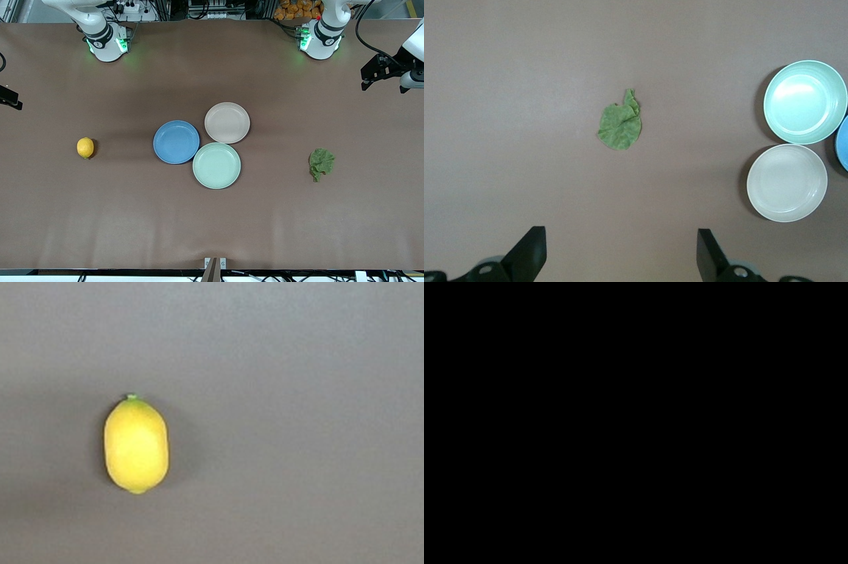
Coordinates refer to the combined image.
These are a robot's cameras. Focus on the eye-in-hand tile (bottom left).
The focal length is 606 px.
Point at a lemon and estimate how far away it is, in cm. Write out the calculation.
Position in the image: (136, 446)
Opposite edges: (136, 394), (136, 493)
Span in pixels = 493 - 394 = 99 px
Real span ≈ 9.2 cm
Depth = focal length * real span / span in pixels = 606 * 9.2 / 99 = 56.3 cm
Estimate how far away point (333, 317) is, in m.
0.574
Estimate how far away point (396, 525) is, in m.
0.618
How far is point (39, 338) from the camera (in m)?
0.581
